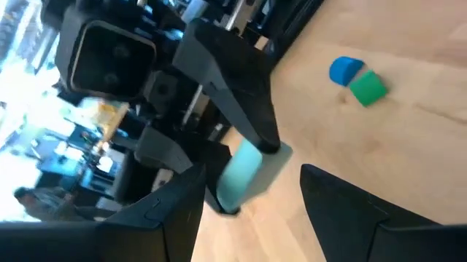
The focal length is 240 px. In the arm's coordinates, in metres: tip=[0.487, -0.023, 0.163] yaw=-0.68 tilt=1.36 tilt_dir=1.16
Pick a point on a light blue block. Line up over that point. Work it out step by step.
Light blue block: pixel (241, 173)
Spot straight below the gripper: (257, 174)
Offset right in the picture ≈ 0.001 m
Offset up in the picture ≈ -0.006 m
Picture right, in the arm's axes = (cos(yaw), sin(yaw)) = (cos(-0.68), sin(-0.68)) = (0.778, -0.629)
Picture up, in the arm's axes = (-sin(yaw), cos(yaw)) = (0.629, 0.778)
Move = offset right × picture right + offset up × picture up = 0.001 × (0.778, -0.629) + (-0.006) × (0.629, 0.778) = (-0.003, -0.005) m
Goal = tip + move = (0.487, -0.023) + (-0.003, -0.005) = (0.484, -0.028) m
Distance to move = √((-0.003)² + (-0.005)²) = 0.006 m
Already lined up (within 0.02 m)? 0.006 < 0.02, so yes
